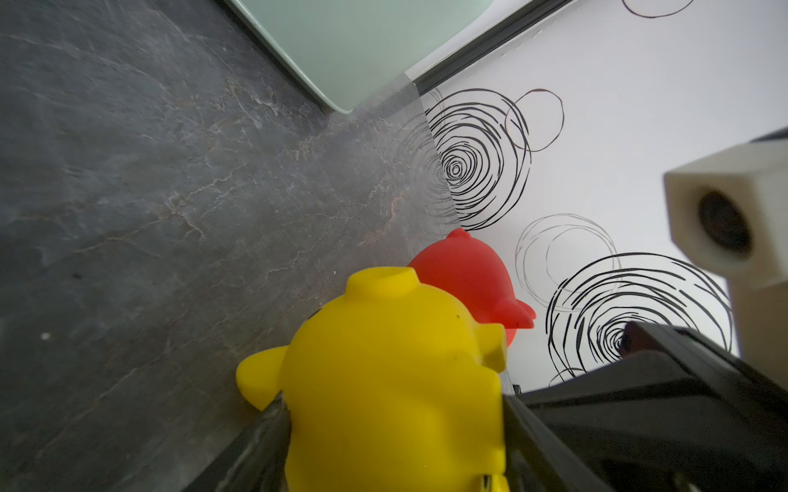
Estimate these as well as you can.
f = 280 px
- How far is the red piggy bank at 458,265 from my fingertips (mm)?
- about 159 mm
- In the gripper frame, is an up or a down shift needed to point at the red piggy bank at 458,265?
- down
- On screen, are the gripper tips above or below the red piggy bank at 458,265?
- below
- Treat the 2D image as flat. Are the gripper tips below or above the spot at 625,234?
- below
